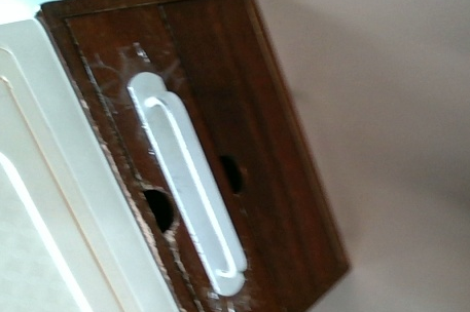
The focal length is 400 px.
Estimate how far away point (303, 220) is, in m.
0.443
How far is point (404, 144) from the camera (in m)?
0.367
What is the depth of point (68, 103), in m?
0.297
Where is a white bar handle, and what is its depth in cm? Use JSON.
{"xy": [188, 186], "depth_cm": 34.2}
